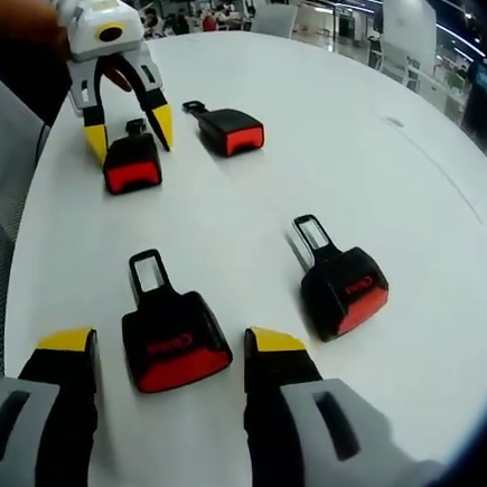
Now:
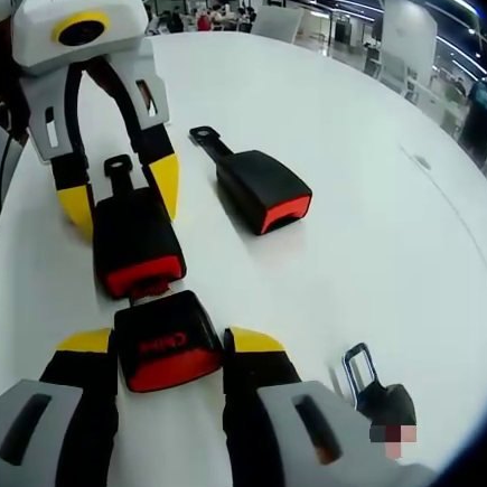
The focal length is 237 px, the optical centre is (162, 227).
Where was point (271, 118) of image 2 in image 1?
[251, 94]
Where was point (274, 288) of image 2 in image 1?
[237, 186]
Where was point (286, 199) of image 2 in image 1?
[241, 128]
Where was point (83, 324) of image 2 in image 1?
[101, 213]
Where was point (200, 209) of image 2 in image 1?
[187, 147]
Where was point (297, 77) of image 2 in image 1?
[283, 65]
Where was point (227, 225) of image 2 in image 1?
[205, 154]
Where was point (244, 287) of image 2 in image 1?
[214, 185]
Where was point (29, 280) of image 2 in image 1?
[62, 197]
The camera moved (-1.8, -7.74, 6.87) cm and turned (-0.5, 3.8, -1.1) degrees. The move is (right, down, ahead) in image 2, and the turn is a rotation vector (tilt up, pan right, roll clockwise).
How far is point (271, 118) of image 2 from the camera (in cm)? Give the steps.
In image 1: (251, 94)
Lens distortion: too large to triangulate
Depth by eye: about 28.6 cm
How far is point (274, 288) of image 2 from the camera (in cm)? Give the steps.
In image 1: (237, 186)
Lens distortion: too large to triangulate
Depth by eye: about 13.8 cm
